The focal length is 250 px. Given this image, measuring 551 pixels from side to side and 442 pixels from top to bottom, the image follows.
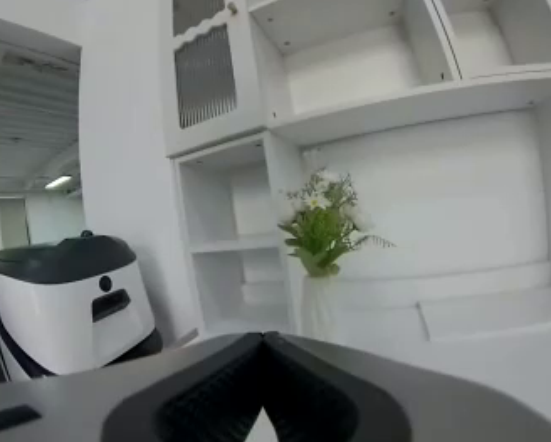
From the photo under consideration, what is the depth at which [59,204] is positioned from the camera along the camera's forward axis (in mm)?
4610

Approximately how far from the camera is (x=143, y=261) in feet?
3.598

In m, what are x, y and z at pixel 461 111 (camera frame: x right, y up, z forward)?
(0.469, 0.271, 0.532)

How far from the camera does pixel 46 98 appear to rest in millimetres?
1930

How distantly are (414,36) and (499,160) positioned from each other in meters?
0.401

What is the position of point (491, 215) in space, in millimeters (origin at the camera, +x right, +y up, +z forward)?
(583, 10, 574)

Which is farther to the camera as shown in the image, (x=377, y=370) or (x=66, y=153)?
(x=66, y=153)

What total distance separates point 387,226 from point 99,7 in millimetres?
2110

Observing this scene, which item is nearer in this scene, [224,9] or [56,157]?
[224,9]

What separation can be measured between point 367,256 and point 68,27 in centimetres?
218.2

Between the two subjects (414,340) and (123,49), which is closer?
(414,340)

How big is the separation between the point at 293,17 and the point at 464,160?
0.595 metres

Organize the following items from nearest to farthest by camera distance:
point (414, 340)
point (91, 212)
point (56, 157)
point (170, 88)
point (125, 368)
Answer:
point (125, 368) < point (414, 340) < point (170, 88) < point (91, 212) < point (56, 157)

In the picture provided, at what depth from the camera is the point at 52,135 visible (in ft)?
9.025

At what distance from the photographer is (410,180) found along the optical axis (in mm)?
653

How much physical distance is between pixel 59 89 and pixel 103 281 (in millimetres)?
2504

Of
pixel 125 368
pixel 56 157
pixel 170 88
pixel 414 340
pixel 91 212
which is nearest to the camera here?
pixel 125 368

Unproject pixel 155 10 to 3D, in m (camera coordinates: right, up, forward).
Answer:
(-0.578, 1.026, 0.947)

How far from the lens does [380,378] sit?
0.070 metres

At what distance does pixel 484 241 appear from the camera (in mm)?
585

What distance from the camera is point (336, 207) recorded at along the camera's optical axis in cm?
36.0

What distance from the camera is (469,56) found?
518mm

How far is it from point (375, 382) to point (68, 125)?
3980mm
